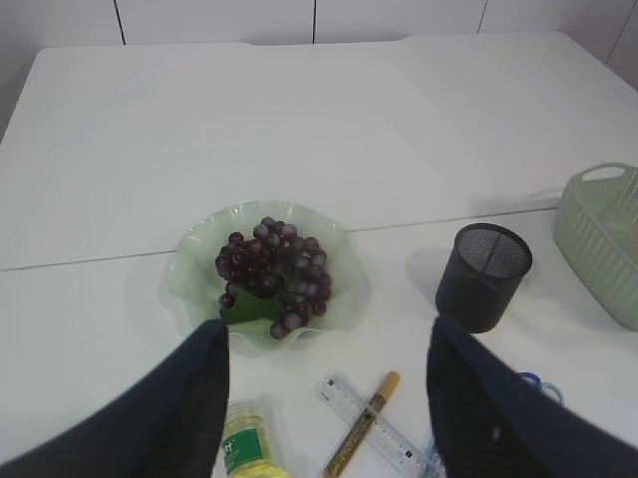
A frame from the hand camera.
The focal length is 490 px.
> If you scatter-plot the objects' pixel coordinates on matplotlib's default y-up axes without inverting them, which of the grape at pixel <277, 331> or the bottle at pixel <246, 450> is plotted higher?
the bottle
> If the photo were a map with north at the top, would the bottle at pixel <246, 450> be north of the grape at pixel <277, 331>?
no
